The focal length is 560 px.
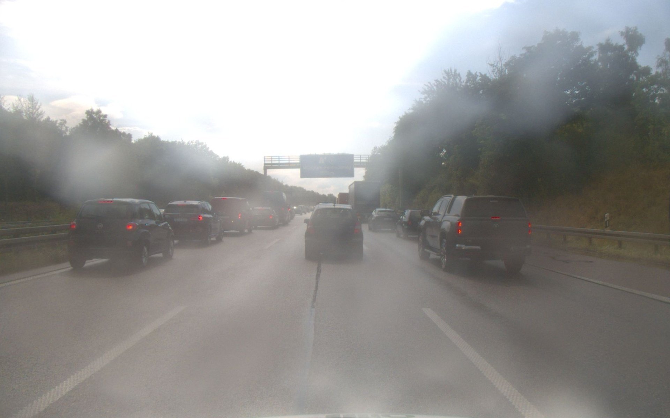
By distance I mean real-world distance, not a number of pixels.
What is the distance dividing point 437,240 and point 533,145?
27.9 meters

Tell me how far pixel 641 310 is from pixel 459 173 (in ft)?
191

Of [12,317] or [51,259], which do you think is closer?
[12,317]

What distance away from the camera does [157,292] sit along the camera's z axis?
10033 mm

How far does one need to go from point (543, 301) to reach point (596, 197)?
1016 inches

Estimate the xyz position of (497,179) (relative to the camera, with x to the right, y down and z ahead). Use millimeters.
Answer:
(12428, -1984, 44536)

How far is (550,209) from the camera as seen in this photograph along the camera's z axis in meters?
35.1

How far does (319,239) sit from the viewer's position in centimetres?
1627

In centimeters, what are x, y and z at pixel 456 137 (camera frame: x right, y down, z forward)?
(1200, -675, 5831)

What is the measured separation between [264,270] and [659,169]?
90.7 ft

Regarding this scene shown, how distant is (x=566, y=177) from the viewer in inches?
1376

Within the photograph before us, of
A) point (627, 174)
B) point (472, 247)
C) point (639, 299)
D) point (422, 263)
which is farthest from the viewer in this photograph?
point (627, 174)

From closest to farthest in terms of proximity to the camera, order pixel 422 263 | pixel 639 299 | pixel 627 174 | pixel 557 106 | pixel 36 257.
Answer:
1. pixel 639 299
2. pixel 36 257
3. pixel 422 263
4. pixel 627 174
5. pixel 557 106

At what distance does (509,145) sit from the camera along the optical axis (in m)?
39.9

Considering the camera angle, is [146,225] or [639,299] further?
[146,225]

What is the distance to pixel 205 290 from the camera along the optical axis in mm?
10406

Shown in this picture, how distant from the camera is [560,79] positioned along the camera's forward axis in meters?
40.7

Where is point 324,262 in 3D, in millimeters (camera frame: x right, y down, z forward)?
(-458, 1513, 15649)

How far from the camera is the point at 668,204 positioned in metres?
27.1

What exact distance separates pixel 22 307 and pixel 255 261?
310 inches

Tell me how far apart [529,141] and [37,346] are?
36450mm

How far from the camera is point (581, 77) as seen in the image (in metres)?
38.0

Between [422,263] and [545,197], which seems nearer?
[422,263]
